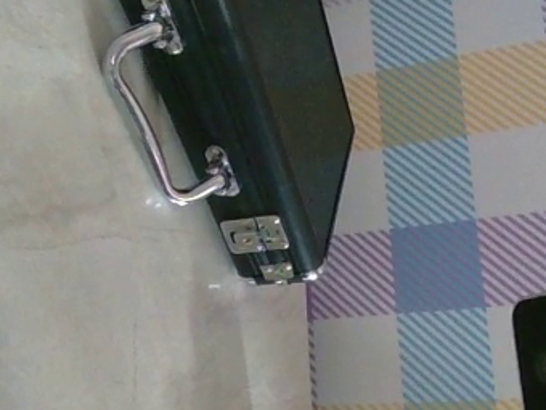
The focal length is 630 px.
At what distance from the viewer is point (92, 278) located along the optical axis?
0.986ft

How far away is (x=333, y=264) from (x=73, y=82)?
41.4 centimetres

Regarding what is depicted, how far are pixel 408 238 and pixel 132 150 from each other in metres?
0.376

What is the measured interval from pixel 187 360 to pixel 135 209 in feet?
0.320

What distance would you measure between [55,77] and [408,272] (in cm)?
43.9

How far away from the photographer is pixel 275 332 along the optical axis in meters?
0.516

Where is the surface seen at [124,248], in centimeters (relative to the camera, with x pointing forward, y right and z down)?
(32.9, -7.7, 2.3)

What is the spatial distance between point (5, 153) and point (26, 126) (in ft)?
0.065

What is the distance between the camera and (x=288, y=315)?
0.551 m

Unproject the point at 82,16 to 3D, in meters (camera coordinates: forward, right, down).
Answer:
(0.321, -0.095, -0.094)

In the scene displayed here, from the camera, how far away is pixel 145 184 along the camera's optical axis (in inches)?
14.02

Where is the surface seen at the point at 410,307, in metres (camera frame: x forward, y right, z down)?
(0.632, 0.139, 0.104)

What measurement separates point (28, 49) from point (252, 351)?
273 millimetres

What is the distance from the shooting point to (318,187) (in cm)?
44.7

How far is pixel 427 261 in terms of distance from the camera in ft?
2.087

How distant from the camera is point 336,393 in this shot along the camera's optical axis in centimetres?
63.9

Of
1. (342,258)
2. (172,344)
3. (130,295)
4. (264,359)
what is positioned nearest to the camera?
(130,295)

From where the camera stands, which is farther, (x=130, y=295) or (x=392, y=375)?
(x=392, y=375)

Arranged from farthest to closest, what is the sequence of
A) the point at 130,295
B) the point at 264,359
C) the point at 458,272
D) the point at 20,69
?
the point at 458,272
the point at 264,359
the point at 130,295
the point at 20,69

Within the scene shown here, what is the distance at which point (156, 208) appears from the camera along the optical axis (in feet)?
1.195

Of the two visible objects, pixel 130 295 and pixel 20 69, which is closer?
pixel 20 69

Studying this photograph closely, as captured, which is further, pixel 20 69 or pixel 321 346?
pixel 321 346

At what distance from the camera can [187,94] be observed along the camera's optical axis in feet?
1.194
